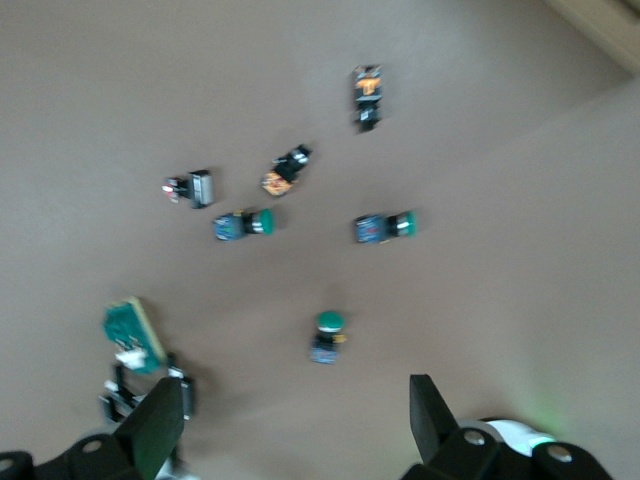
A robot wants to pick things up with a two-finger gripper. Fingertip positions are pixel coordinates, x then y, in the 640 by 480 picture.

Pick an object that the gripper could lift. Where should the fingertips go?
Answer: [[270, 156], [305, 179]]

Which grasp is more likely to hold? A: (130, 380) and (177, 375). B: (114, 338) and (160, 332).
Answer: B

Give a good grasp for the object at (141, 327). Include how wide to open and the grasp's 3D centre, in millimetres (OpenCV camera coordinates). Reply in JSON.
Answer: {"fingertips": [[117, 349], [161, 336]], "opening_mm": 81, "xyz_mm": [-293, 162, 616]}

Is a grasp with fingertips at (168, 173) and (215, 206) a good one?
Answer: Yes

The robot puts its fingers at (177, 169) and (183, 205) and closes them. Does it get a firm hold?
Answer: Yes

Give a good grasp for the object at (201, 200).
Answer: [[181, 206], [206, 165]]

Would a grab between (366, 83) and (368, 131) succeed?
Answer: No

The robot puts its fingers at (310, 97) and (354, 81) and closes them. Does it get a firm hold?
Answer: No

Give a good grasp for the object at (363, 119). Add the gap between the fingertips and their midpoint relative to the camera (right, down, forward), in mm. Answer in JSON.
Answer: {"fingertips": [[348, 101], [387, 95]], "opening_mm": 50, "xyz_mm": [59, -186, 501]}

